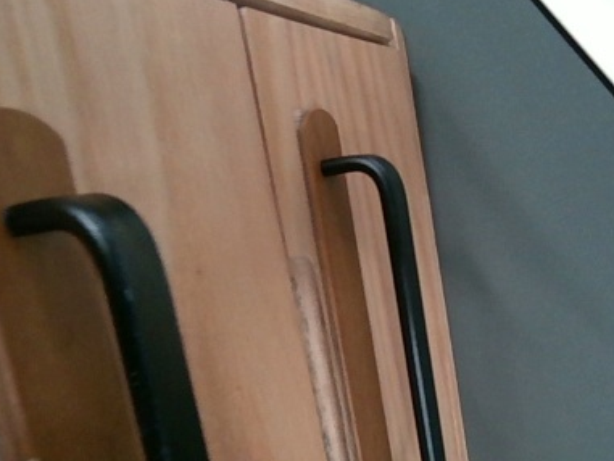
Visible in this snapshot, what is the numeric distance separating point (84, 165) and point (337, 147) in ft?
0.470

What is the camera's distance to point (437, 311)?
37.3 centimetres

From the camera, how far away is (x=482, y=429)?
0.389 meters

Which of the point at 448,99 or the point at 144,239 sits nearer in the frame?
the point at 144,239

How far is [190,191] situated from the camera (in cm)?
19.9

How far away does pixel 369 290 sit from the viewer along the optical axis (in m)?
0.295

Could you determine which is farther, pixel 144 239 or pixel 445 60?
pixel 445 60

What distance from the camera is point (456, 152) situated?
37.2cm

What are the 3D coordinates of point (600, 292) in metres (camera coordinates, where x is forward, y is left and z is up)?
(0.339, -0.166, -0.035)

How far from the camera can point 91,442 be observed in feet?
0.498

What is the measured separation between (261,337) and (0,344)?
9.8cm

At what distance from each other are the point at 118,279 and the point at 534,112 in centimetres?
28.4

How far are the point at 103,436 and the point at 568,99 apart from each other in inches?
11.43

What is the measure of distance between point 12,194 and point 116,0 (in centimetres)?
7.0

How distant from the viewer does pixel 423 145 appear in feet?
1.256

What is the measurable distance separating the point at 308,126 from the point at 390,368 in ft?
0.412

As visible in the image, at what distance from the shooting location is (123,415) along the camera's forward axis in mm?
162

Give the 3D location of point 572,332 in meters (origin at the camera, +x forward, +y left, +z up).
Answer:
(0.350, -0.155, -0.060)

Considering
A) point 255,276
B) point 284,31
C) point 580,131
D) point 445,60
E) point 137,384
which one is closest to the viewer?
point 137,384

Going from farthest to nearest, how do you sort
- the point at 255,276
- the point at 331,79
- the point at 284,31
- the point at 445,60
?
1. the point at 445,60
2. the point at 331,79
3. the point at 284,31
4. the point at 255,276

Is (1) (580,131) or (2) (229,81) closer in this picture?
(2) (229,81)

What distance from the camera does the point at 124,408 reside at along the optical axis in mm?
163

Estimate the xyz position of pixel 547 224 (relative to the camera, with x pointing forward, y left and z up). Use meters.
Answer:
(0.350, -0.138, 0.003)
